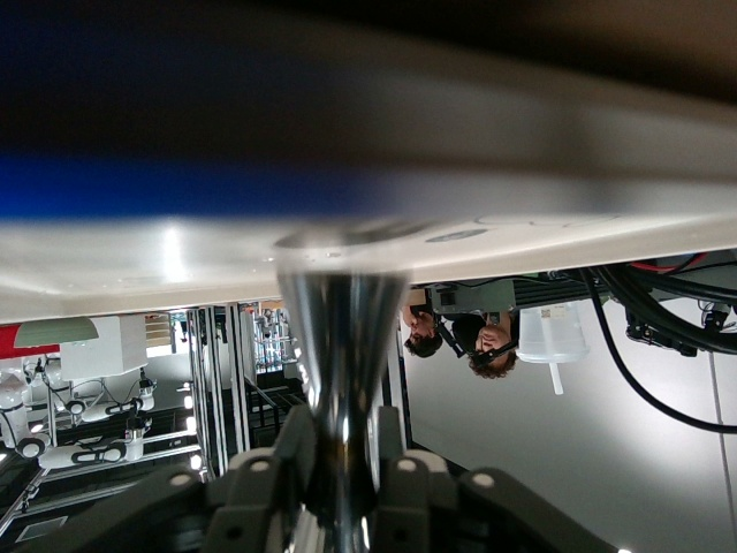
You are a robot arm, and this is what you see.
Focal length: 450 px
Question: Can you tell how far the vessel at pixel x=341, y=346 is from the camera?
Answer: 122 mm.

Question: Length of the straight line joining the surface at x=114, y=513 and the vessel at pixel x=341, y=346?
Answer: 64 mm.

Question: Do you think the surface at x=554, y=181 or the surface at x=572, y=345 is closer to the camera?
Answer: The surface at x=554, y=181.

